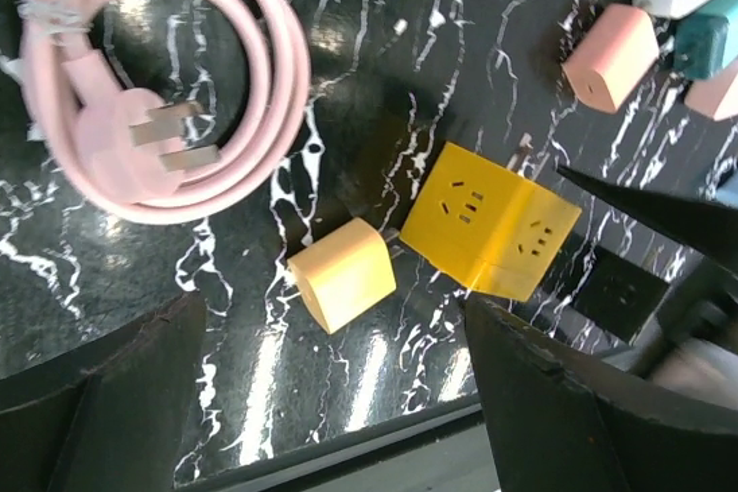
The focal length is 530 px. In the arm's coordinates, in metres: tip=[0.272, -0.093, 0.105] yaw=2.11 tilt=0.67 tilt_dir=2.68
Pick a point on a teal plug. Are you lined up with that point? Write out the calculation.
Teal plug: pixel (713, 37)
Where the gripper would land if lowered vertically: (220, 196)
Gap right in the picture: about 0.329 m
Gap up in the picture: about 0.039 m
Picture right, in the arm's axes = (cos(yaw), sin(yaw)) = (cos(2.11), sin(2.11)) = (-0.513, 0.858)
Picture up, in the arm's axes = (-sin(yaw), cos(yaw)) = (-0.858, -0.513)
Move = gap right * picture right + gap up * picture up = 0.329 * (-0.513, 0.858) + 0.039 * (-0.858, -0.513) = (-0.202, 0.262) m
Goal = tip + move = (0.272, -0.093) + (-0.202, 0.262) = (0.070, 0.169) m
Distance to move = sqrt((-0.202)^2 + 0.262^2) = 0.331 m
Lined up (within 0.02 m)? 0.331 >= 0.02, so no
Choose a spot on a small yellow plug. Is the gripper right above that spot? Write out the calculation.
Small yellow plug: pixel (345, 274)
Where the gripper would land if lowered vertically: (220, 196)
Gap right in the picture: about 0.050 m
Gap up in the picture: about -0.046 m
Picture right, in the arm's axes = (cos(yaw), sin(yaw)) = (cos(2.11), sin(2.11)) = (-0.513, 0.858)
Picture up, in the arm's axes = (-sin(yaw), cos(yaw)) = (-0.858, -0.513)
Move = gap right * picture right + gap up * picture up = 0.050 * (-0.513, 0.858) + (-0.046) * (-0.858, -0.513) = (0.014, 0.066) m
Goal = tip + move = (0.272, -0.093) + (0.014, 0.066) = (0.286, -0.027) m
Distance to move = sqrt(0.014^2 + 0.066^2) = 0.067 m
Lined up (within 0.02 m)? 0.067 >= 0.02, so no
